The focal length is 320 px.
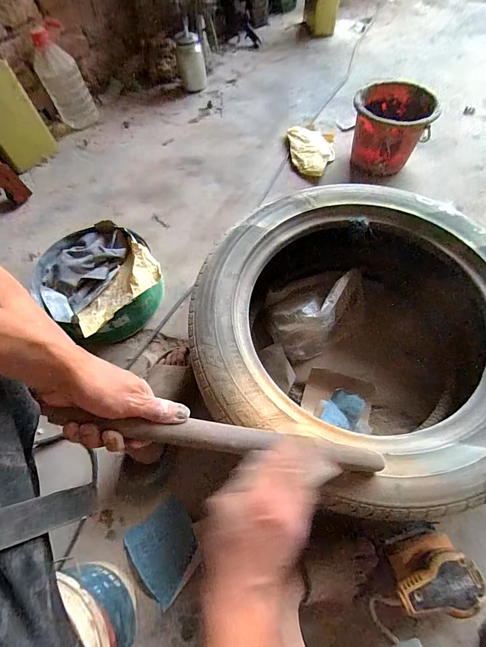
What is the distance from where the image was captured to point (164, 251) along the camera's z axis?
0.86m

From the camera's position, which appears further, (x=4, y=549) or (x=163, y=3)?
(x=163, y=3)

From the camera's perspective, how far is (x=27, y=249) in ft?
2.88

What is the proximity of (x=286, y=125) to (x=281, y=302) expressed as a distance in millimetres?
676

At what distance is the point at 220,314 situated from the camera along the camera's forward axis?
0.52 m

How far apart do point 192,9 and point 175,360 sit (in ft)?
3.94

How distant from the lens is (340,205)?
24.61 inches

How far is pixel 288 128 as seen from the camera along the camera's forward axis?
3.378 feet

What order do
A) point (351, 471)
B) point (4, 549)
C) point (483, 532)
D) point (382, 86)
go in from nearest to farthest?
point (4, 549) < point (351, 471) < point (483, 532) < point (382, 86)

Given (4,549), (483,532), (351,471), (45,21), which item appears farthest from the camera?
(45,21)

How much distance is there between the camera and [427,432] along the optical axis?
456 mm

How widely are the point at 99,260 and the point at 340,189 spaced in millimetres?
542

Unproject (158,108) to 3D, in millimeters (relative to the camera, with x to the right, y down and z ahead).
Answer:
(-313, -794, 1188)

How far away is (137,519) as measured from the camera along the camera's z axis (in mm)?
585

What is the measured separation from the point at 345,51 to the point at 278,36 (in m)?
0.32

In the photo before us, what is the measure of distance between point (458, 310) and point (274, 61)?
119.7 centimetres

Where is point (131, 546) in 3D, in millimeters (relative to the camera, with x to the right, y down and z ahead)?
(-197, 393, 566)

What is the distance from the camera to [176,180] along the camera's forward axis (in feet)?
3.18

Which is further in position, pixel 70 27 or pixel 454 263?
pixel 70 27

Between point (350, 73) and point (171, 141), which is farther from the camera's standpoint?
point (350, 73)

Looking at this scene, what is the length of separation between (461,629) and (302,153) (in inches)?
43.10

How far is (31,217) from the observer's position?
925 mm

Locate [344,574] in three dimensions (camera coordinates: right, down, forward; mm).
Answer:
(156, 385, 494)
